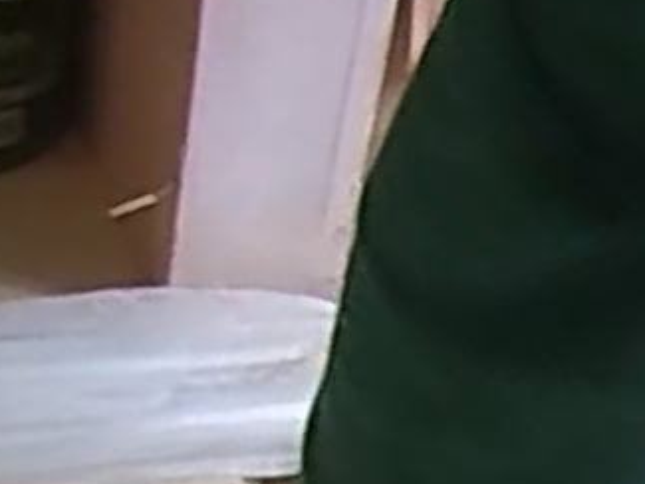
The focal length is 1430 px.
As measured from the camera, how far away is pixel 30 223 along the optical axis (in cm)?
93.7

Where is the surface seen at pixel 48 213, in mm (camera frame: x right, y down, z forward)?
(-184, -19, 951)

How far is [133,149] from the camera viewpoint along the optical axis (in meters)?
0.967

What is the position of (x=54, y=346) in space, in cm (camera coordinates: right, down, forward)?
(-13.2, 5.2, 70.3)

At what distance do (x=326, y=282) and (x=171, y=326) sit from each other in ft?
0.438

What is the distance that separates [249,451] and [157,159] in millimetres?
321

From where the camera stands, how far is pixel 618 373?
0.296 m

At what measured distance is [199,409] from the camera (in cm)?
70.3

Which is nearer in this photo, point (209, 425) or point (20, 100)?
point (209, 425)

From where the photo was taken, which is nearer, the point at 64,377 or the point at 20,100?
the point at 64,377

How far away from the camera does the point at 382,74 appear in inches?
30.94

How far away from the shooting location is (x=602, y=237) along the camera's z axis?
279 millimetres

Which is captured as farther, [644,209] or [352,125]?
[352,125]

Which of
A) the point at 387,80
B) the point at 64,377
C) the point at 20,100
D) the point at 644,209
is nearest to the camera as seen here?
the point at 644,209

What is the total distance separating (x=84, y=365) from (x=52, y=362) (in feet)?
0.052

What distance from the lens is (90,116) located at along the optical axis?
94.1cm

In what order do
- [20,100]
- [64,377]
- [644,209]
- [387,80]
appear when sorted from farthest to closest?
[20,100] > [387,80] > [64,377] > [644,209]

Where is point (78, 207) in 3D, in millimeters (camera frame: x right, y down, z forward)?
(-164, -23, 951)

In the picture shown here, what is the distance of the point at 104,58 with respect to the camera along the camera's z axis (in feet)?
3.026

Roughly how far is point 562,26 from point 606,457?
9.4 centimetres

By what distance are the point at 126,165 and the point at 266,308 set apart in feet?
0.820

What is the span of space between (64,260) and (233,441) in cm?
27.7

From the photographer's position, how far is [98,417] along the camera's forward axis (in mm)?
680
